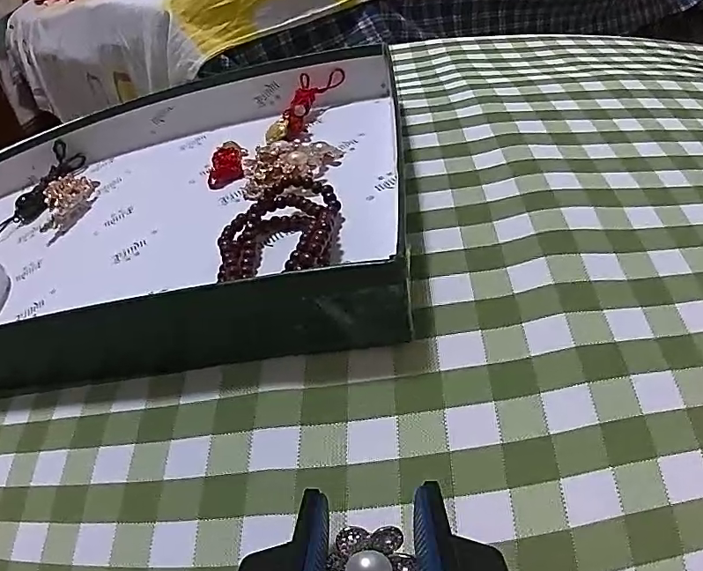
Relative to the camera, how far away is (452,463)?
13.9 centimetres

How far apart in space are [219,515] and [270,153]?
0.178 meters

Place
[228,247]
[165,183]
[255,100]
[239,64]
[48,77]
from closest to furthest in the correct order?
[228,247] < [165,183] < [255,100] < [239,64] < [48,77]

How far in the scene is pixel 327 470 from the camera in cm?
14.5

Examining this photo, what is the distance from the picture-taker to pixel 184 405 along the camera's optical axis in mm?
172

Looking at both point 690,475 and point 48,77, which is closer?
point 690,475

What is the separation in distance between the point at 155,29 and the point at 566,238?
49.9 cm

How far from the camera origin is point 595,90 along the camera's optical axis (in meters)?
0.301

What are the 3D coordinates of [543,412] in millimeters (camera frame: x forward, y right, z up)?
(145, 55, -35)

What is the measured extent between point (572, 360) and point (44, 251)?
27.4 centimetres

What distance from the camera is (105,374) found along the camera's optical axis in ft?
0.613

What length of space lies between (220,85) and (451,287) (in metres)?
0.220

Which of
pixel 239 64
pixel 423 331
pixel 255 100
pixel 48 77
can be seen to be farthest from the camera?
pixel 48 77

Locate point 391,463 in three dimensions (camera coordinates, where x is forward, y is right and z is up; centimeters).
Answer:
(14.3, 1.1, -4.9)

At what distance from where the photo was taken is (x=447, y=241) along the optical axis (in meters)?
0.210

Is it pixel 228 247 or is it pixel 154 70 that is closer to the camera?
pixel 228 247

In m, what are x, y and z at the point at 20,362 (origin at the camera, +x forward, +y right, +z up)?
(0.182, -0.130, -0.025)

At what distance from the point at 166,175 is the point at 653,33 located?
1213 millimetres

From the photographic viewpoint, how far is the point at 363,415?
156 mm

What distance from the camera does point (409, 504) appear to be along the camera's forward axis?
5.22 inches

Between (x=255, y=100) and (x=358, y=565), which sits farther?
(x=255, y=100)

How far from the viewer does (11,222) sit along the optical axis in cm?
32.1

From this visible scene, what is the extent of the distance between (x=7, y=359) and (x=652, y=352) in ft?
0.766
